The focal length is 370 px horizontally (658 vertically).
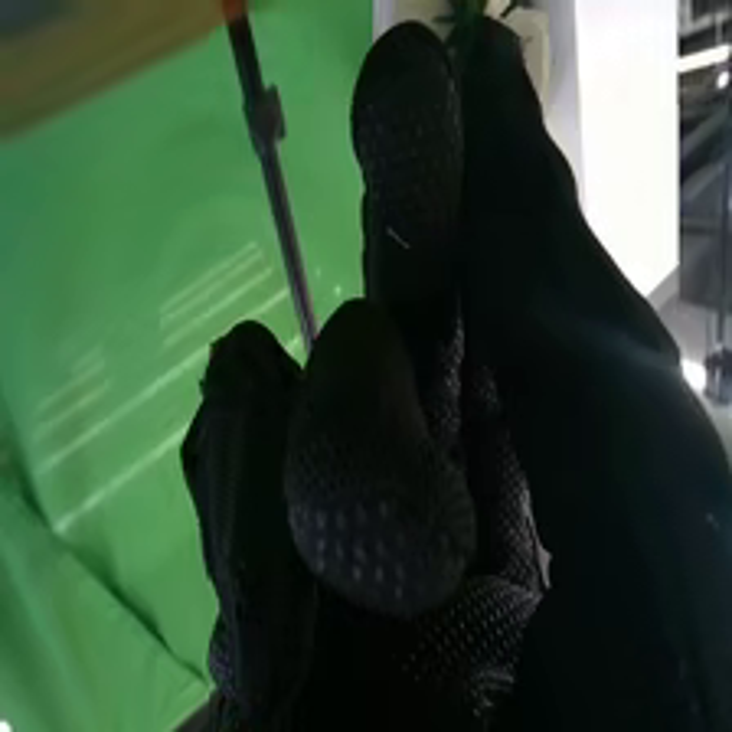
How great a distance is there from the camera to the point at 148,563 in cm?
118.6

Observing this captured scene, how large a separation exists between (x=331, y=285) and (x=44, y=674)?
42.06 inches

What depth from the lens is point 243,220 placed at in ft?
3.670

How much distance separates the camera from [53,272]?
100.3 centimetres

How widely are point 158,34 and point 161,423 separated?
102.2cm

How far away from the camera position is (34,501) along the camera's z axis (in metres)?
1.042

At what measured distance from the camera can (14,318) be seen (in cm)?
98.9

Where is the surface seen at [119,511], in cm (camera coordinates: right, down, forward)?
(-77.5, 25.9, 113.4)

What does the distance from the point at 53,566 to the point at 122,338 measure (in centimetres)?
42.6

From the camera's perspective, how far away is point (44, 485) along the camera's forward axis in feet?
3.447

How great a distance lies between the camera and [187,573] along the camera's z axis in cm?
124.5

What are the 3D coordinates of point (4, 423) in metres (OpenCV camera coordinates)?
(-0.997, 0.092, 1.003)

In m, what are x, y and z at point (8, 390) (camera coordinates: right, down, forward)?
(-0.986, 0.042, 1.000)

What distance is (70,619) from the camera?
1.102m

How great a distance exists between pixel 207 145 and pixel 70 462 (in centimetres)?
65.9

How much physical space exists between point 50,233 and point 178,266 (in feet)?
1.017

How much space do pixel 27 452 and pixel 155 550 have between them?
370mm

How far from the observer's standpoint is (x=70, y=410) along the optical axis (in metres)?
1.057
